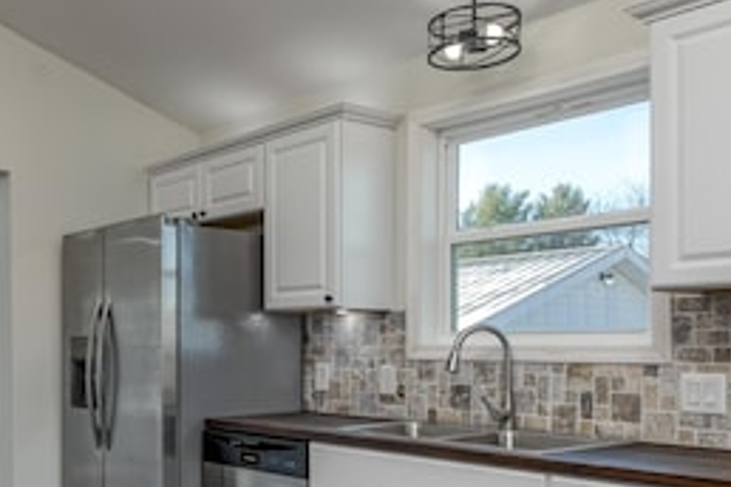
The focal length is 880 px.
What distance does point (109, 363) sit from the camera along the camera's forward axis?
370 centimetres

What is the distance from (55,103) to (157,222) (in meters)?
1.11

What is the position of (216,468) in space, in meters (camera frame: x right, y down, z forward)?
(-0.61, 0.93, 3.53)

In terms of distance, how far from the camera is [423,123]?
12.2ft

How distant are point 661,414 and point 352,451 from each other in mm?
952

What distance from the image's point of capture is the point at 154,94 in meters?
4.40

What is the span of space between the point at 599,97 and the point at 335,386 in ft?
4.98

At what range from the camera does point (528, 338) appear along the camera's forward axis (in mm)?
3430

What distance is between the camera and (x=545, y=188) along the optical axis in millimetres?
3499

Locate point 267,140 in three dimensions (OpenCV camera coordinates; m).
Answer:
(-0.43, -0.43, 3.80)

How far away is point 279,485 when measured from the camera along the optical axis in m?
3.29

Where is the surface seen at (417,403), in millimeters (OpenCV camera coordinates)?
(190, 641, 3586)

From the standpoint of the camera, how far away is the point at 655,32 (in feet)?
9.06

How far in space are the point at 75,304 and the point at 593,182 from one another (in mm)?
2233

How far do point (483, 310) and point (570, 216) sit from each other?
0.47 m

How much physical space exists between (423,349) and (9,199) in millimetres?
2017

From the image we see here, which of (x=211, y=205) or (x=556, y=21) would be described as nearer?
(x=556, y=21)

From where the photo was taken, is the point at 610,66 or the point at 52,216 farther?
the point at 52,216

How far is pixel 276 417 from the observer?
3710mm

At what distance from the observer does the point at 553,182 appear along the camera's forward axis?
3481 mm

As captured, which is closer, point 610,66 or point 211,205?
point 610,66
